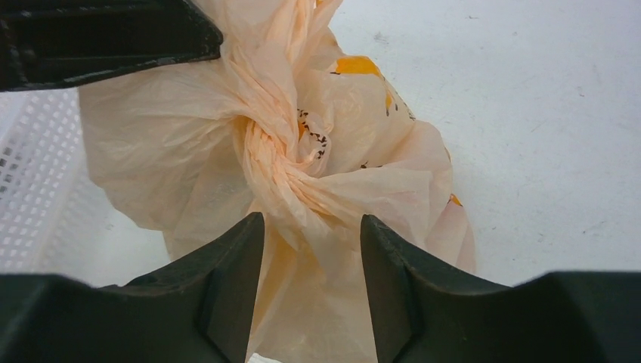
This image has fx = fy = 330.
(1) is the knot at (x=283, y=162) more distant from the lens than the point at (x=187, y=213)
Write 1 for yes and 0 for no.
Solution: 0
